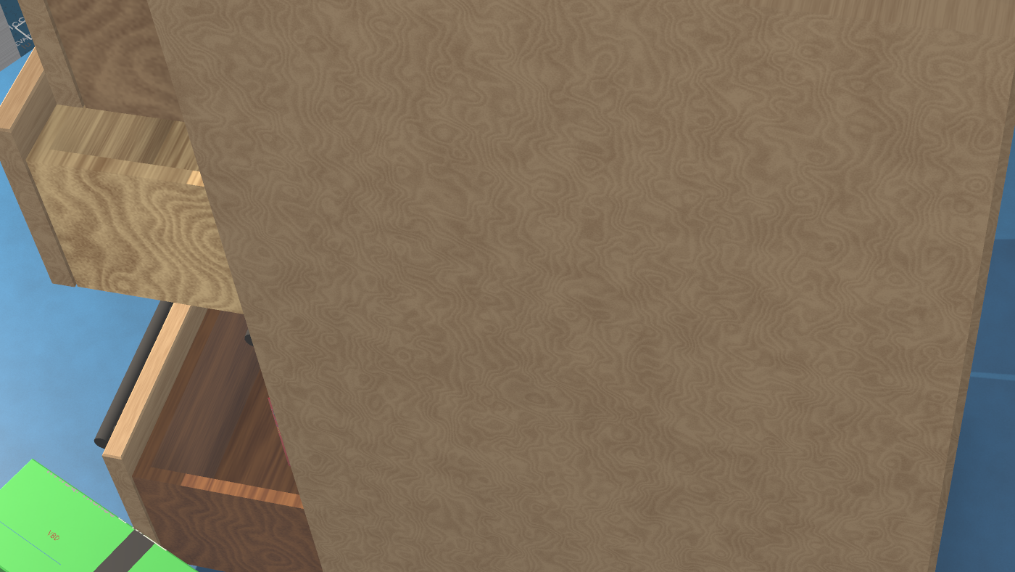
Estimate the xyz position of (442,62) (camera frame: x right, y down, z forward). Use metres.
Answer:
(-0.023, -0.080, 0.682)

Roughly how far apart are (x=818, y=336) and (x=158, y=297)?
328mm

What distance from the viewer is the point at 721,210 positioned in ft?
2.31

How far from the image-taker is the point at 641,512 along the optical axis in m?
0.88

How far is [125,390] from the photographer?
1124mm

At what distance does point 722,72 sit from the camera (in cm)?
64.9

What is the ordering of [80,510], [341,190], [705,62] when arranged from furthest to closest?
1. [80,510]
2. [341,190]
3. [705,62]

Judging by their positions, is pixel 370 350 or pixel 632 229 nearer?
pixel 632 229

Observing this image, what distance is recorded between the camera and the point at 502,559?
0.95 meters

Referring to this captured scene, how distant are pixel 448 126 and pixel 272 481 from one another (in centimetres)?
48.6

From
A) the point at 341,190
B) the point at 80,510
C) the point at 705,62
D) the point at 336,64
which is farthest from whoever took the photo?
the point at 80,510

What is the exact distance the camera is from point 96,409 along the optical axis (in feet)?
3.99

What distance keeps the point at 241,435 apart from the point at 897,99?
2.054 feet

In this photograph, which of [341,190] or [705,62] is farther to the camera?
[341,190]

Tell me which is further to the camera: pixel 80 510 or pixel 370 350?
pixel 80 510

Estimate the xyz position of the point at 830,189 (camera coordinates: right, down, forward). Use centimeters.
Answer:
(11.6, -3.5, 68.0)

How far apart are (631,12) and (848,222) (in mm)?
119

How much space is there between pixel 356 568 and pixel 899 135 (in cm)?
45.8

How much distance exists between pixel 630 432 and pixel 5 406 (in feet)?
1.78

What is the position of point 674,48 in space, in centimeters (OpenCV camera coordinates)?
(5.7, -8.0, 64.7)

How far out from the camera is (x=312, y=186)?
0.76m

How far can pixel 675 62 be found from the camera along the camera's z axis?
652mm

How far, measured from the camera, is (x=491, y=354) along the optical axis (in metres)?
0.82
